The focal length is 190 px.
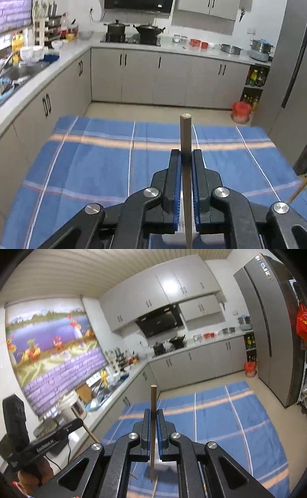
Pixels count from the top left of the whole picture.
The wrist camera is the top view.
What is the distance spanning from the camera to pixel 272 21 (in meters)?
2.178

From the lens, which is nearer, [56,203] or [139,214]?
[139,214]

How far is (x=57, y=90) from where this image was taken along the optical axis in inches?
48.09

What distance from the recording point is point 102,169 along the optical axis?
0.488 meters

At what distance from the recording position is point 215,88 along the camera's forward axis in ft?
7.397

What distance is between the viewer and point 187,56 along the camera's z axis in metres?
2.022

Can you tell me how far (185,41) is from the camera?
235.0cm

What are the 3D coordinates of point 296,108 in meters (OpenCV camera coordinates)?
(1.269, -0.118, 1.354)

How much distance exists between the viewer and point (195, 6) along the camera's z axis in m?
1.915

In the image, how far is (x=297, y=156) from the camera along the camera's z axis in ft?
4.324

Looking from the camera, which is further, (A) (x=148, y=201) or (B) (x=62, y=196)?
(B) (x=62, y=196)

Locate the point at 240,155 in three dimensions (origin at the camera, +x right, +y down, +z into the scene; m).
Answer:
(0.277, 0.107, 0.568)

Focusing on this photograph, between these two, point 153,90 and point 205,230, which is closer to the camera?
point 205,230

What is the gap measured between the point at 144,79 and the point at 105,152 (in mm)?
1730

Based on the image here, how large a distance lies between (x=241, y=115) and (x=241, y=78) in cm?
48.3

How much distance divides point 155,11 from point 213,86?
1215mm

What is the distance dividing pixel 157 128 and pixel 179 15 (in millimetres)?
2128
